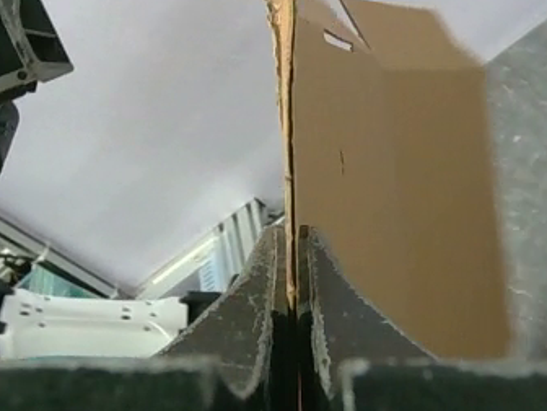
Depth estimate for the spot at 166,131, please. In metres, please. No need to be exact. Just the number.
0.94

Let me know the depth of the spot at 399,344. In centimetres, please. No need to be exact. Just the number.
8

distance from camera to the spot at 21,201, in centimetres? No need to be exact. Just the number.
97

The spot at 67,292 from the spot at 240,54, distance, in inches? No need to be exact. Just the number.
19

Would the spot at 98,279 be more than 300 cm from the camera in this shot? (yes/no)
no

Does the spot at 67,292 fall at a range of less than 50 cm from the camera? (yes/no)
no

